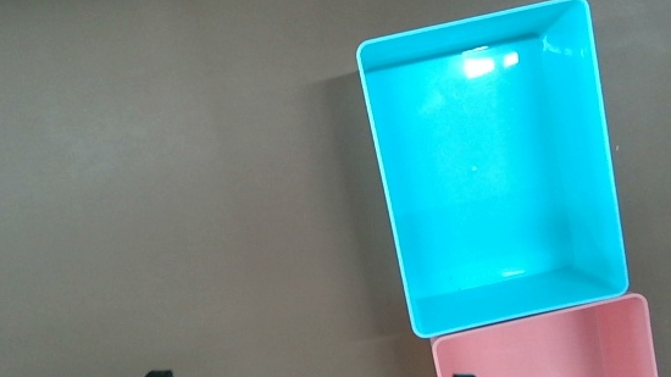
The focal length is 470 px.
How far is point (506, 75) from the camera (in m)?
0.580
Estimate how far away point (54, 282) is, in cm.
60.7
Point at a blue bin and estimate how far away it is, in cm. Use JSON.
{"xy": [484, 104], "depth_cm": 58.4}
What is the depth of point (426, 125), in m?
0.587
